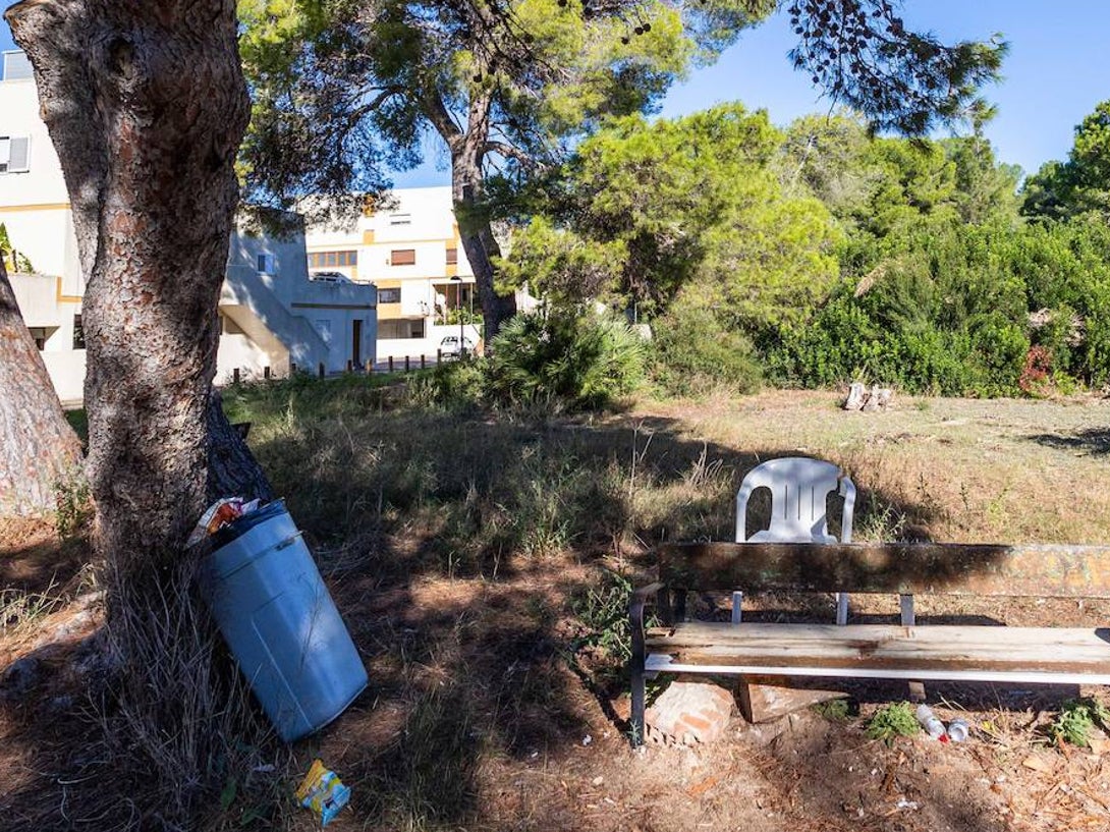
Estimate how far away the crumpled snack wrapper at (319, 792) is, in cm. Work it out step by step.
Opposite edges: (307, 771), (346, 806)
Real size ≈ 15.9 cm
Size in the image = √((346 - 307)² + (806 - 771)²) = 52 px
Focal length ≈ 890 px
Distance = focal length · real size / size in the image = 890 · 15.9 / 52 = 272.1 cm
